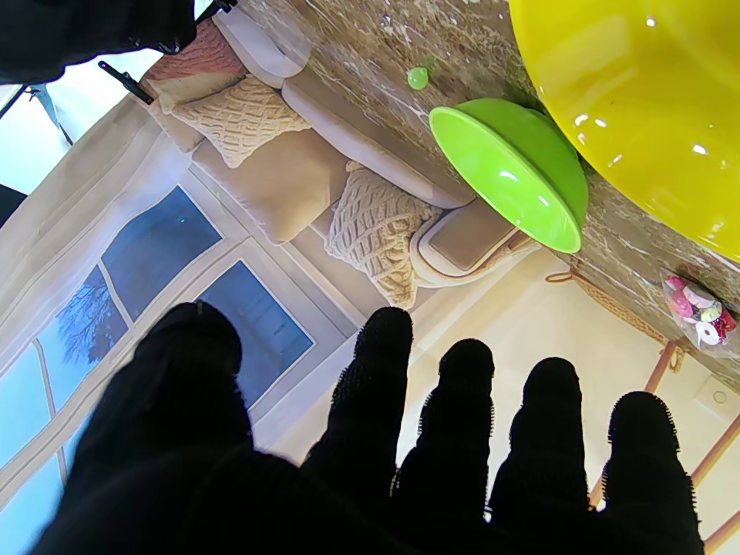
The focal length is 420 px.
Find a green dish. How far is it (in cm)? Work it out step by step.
Location: (512, 155)
Opposite edges: (461, 104), (582, 224)
Span in the image = sqrt((582 - 461)**2 + (224 - 104)**2) = 170 px
Actual span ~ 10.9 cm
Distance from the camera = focal length * actual span / span in the image = 420 * 10.9 / 170 = 26.9 cm
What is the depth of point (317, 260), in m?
0.67
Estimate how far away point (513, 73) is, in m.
0.27
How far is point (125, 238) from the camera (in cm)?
79.7
